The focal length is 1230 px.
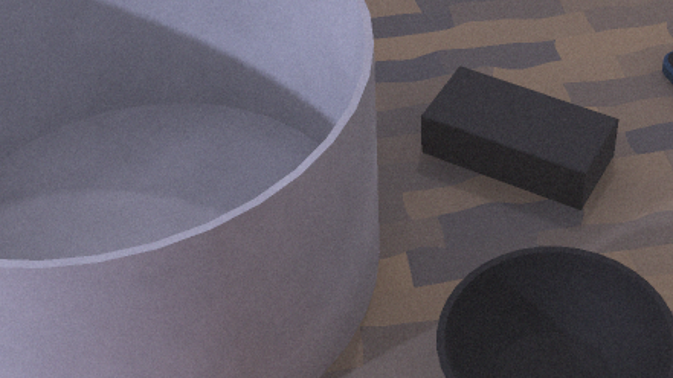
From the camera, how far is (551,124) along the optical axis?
21.09 inches

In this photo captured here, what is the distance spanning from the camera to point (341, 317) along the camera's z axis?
1.554 feet

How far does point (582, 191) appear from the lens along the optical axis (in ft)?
1.713

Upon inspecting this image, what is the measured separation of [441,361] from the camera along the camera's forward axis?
444 millimetres

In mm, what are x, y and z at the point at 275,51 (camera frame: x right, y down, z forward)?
(-27, -61, 546)

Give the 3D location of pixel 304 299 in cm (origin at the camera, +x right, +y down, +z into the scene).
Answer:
(-1.1, 3.9, 44.1)

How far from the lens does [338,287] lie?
0.459m

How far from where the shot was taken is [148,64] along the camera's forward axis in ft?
1.885

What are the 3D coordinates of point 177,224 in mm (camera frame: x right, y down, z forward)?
(-68, 15, 537)

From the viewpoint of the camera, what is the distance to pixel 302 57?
0.534 m

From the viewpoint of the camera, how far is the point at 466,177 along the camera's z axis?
55.0 cm

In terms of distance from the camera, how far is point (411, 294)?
50.6 cm
